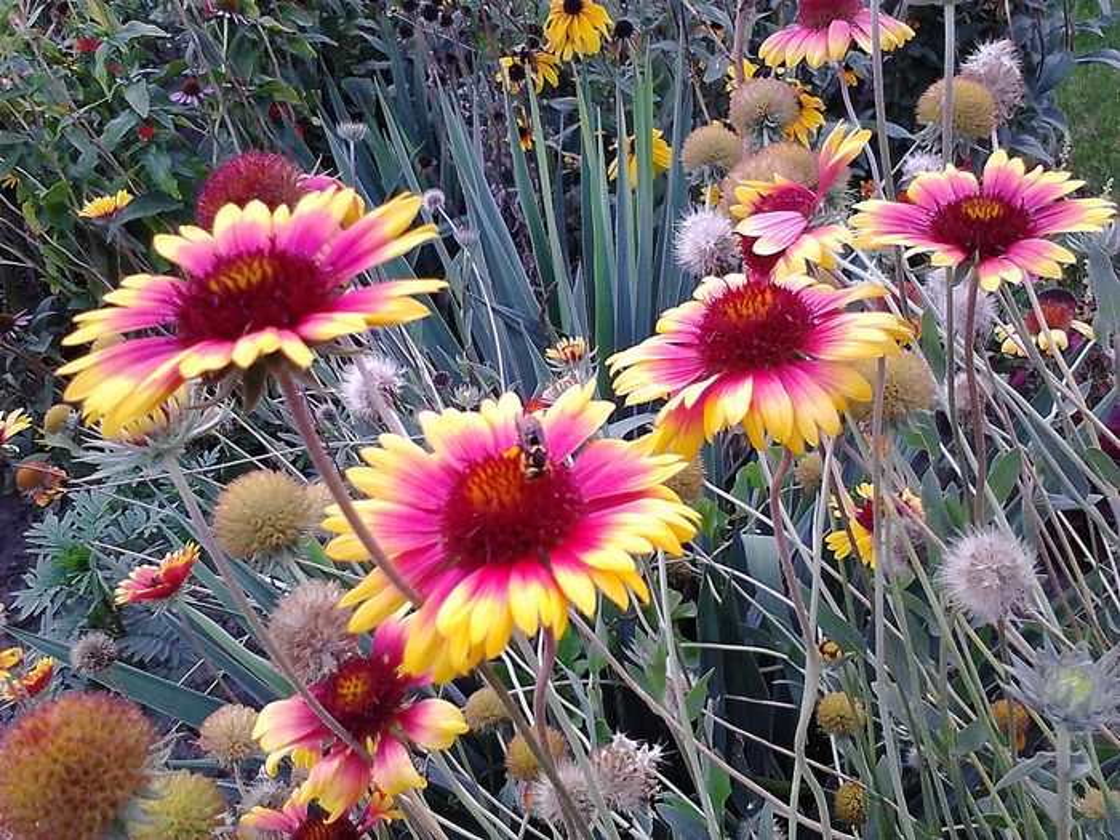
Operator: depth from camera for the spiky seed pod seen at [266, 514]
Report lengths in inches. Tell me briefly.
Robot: About 16.4 inches.
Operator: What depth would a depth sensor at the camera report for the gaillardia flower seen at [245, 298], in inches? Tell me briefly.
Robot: About 11.9 inches.
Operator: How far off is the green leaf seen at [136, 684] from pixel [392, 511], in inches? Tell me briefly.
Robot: approx 10.7 inches
